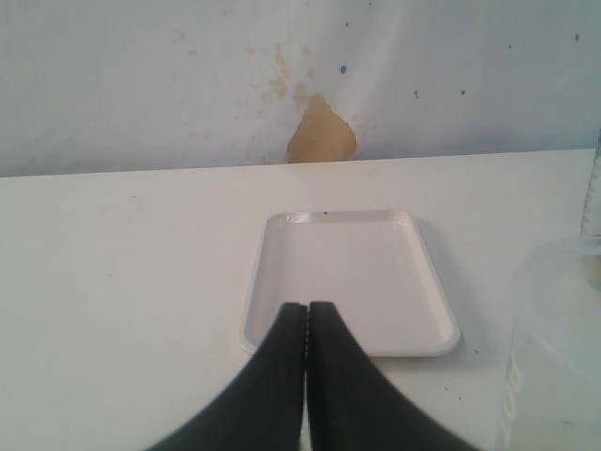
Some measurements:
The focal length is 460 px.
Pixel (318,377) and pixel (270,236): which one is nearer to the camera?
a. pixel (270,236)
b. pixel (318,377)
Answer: b
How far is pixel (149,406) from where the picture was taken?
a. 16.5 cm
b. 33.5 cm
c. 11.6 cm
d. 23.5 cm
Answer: b
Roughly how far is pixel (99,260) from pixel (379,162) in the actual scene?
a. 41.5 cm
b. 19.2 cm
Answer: a
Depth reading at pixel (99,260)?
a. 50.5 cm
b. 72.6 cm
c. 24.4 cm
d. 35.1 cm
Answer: a
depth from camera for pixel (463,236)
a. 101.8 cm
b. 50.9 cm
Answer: b
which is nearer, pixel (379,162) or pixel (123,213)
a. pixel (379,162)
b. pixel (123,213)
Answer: b
